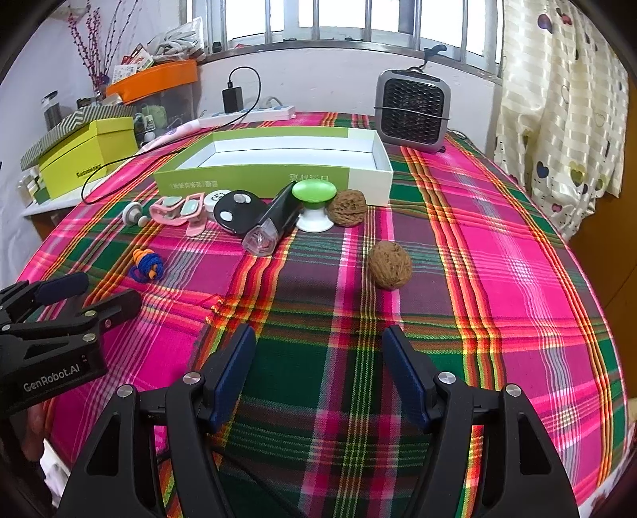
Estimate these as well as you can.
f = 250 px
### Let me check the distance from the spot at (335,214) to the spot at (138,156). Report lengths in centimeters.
About 49.1cm.

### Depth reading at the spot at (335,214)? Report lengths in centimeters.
About 18.2cm.

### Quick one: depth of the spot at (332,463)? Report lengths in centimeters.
About 8.0cm.

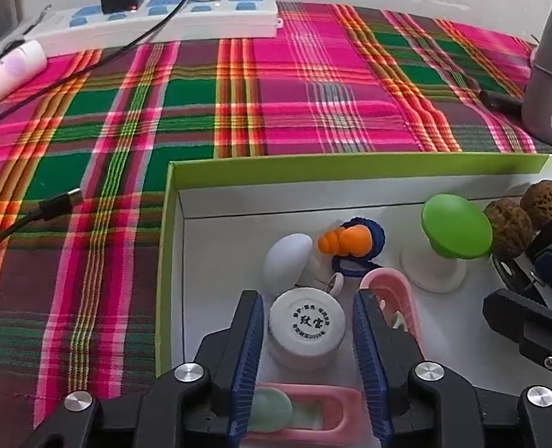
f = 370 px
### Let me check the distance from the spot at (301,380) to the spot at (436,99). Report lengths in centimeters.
About 23.7cm.

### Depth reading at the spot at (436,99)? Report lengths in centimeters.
About 26.3cm.

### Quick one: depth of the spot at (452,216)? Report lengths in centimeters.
About 14.1cm.

